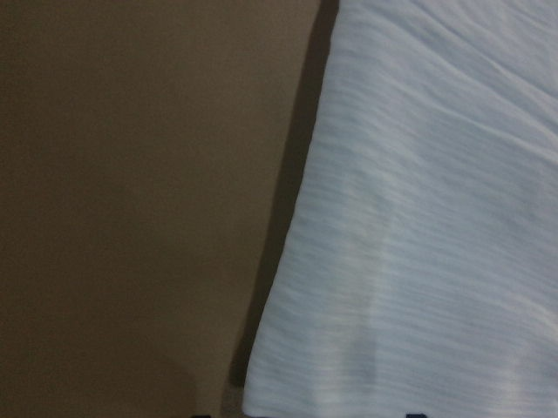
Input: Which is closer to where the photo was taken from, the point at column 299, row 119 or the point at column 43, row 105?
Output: The point at column 43, row 105.
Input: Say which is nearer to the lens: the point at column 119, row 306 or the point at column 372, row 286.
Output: The point at column 119, row 306.
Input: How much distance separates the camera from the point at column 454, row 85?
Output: 16.7 centimeters.
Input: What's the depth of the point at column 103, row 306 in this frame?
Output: 14.0 centimeters.
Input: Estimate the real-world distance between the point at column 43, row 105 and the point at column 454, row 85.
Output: 15.4 centimeters.
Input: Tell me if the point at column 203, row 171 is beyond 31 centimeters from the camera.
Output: No.
